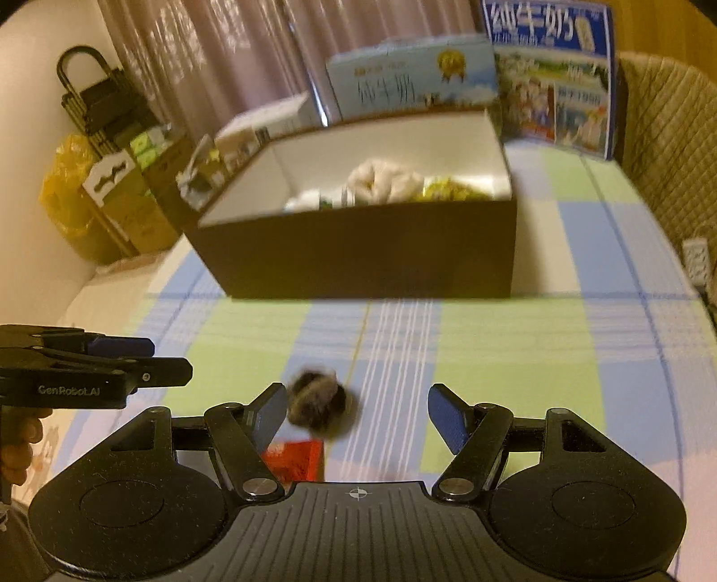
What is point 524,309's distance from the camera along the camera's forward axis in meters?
0.30

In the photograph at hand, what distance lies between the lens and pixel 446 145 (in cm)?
42.9

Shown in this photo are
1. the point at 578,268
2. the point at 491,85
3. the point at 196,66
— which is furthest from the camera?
the point at 196,66

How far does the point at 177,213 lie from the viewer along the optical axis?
3.700 feet

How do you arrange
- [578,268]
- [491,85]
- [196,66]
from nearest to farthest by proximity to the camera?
1. [578,268]
2. [491,85]
3. [196,66]

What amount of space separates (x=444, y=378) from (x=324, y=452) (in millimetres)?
119

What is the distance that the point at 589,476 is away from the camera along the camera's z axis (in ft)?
0.17

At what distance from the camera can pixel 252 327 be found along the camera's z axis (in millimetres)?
380

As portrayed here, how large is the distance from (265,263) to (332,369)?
135mm

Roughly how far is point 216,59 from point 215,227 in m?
1.53

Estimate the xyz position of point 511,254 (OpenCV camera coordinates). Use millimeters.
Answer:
(131, -48, 264)

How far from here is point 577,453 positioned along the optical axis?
6.0 centimetres

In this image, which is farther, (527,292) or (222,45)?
(222,45)

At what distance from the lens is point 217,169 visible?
1046 millimetres

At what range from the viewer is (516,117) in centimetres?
49.3

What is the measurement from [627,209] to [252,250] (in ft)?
1.62

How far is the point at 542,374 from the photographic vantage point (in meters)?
0.25

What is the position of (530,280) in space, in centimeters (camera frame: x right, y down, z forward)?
(18.0, -3.1, 31.6)

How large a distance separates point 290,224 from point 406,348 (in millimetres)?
157

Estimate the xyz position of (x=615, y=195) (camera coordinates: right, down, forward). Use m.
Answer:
(0.376, -0.167, 0.363)

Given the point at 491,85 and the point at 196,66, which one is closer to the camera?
the point at 491,85

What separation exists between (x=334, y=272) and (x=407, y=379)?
12.9cm

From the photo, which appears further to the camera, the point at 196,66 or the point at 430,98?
the point at 196,66
